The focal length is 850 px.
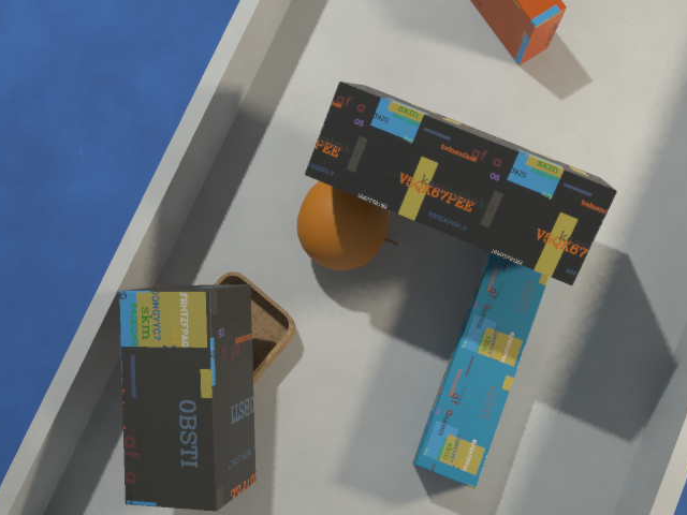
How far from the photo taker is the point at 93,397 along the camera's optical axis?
24.43 inches

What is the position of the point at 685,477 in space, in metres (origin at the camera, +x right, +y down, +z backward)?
(0.214, 0.138, -0.542)

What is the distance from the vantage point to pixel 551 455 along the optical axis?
0.617 m

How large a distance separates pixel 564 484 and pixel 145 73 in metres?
0.452

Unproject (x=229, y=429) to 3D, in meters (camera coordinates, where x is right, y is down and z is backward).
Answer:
(-0.074, 0.111, -0.546)

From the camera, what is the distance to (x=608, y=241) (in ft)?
2.116

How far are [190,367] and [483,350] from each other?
8.05 inches

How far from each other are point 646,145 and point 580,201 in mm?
193

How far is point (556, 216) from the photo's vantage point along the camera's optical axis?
0.502 meters

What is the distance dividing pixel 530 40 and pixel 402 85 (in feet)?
0.341

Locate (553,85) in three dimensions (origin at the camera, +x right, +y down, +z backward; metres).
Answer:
(0.163, -0.134, -0.670)

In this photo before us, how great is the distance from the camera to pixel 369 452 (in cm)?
62.1

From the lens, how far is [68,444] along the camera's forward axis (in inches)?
23.94

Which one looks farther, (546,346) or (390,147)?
(546,346)

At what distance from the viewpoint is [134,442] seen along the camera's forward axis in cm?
53.7

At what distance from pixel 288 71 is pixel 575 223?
284 millimetres

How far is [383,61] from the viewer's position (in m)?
0.678

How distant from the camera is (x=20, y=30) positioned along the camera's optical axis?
0.696 m

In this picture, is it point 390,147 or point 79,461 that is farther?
point 79,461

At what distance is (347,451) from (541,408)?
0.474 feet
